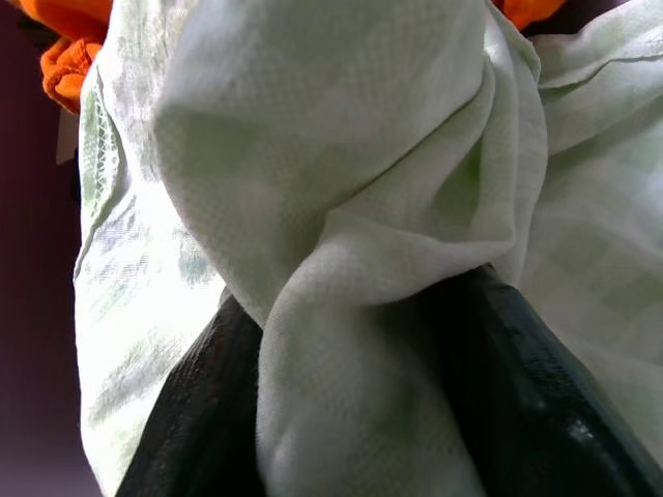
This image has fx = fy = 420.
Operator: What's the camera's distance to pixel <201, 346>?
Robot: About 0.062 metres.
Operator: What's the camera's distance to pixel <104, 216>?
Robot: About 0.122 metres.
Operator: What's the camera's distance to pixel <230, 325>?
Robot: About 0.064 metres.
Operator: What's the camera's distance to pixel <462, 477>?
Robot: About 0.061 metres.
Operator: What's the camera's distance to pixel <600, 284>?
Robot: About 0.116 metres.
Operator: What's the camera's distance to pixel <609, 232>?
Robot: About 0.120 metres.
